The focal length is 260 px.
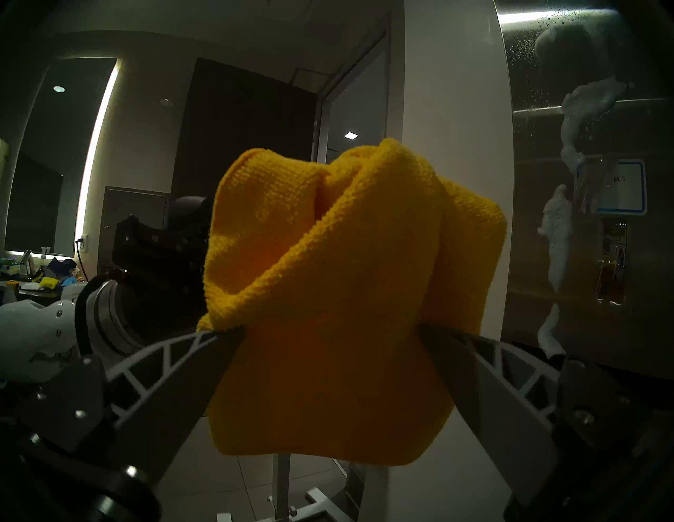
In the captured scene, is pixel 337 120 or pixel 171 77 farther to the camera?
pixel 337 120

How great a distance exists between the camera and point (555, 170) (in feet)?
0.856

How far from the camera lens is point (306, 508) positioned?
97.3cm

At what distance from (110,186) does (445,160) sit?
194.8cm

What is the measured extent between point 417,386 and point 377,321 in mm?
34

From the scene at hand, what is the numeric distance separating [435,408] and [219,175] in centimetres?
177.7

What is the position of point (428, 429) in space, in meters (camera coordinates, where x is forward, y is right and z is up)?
(0.109, 0.044, -0.079)

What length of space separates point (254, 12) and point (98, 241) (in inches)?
71.08

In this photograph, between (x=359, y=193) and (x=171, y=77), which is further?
(x=171, y=77)

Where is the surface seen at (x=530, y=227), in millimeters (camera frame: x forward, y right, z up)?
(289, 245, 39)

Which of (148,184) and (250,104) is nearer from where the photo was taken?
(148,184)

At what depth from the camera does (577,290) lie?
23.6 cm

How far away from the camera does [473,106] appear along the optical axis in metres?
0.417

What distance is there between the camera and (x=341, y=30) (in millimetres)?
1480

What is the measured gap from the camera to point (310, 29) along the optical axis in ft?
4.895

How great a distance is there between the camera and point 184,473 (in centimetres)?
108.9

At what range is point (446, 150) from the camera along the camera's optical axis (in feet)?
1.560
